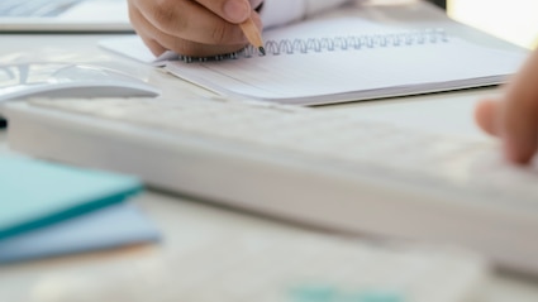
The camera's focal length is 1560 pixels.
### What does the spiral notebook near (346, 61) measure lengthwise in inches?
10.3 inches

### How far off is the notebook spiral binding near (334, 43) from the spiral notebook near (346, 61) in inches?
2.4 inches

